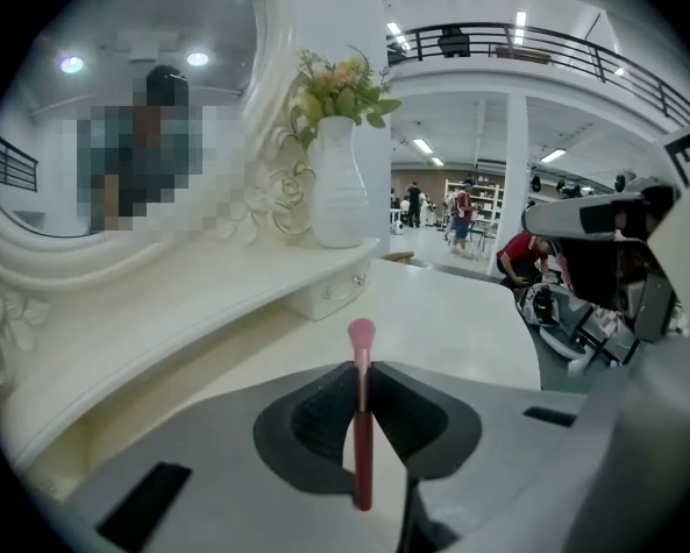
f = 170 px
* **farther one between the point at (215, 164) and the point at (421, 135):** point at (421, 135)
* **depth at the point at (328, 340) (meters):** 0.22
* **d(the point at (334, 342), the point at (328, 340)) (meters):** 0.01
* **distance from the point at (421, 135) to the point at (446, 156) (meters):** 0.86
